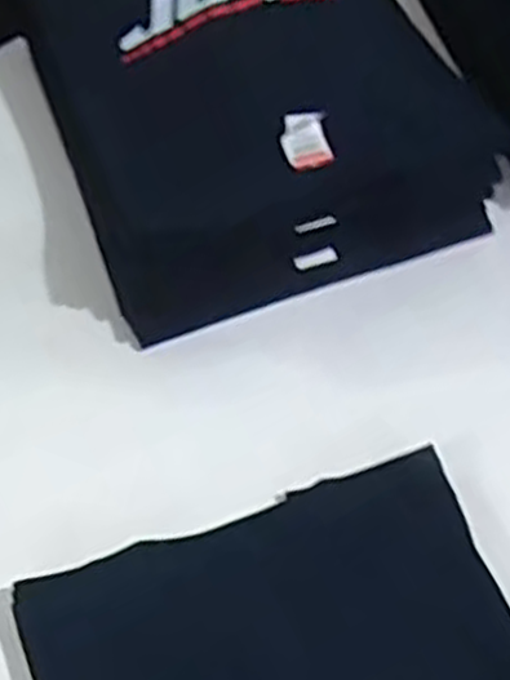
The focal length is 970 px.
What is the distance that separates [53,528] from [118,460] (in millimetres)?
68

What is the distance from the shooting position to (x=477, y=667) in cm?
60.4

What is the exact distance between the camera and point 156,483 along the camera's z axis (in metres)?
0.705

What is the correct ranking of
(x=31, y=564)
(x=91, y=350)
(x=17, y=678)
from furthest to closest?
(x=91, y=350)
(x=31, y=564)
(x=17, y=678)

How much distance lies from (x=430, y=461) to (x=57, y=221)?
14.01 inches

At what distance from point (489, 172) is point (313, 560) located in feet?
1.129

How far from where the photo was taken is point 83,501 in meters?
0.691

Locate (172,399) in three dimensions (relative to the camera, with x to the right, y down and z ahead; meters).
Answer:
(-0.062, 0.045, 0.720)

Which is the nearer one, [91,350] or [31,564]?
[31,564]

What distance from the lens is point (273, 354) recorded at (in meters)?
0.749

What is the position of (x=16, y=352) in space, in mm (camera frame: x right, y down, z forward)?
(-182, 10, 736)

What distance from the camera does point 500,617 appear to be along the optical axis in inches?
23.92

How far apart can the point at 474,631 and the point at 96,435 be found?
302 mm

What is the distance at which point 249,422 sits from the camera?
28.80 inches

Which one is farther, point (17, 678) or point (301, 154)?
point (301, 154)

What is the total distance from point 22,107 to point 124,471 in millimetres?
342

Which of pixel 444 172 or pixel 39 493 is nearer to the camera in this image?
pixel 39 493

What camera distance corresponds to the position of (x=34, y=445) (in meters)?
0.705

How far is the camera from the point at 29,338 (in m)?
0.743

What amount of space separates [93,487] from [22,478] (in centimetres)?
5.2

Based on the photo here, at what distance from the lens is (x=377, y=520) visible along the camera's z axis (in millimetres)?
645

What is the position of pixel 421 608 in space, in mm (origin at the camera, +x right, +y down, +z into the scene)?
(110, 177, 625)

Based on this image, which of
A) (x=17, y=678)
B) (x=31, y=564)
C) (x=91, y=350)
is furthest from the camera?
(x=91, y=350)
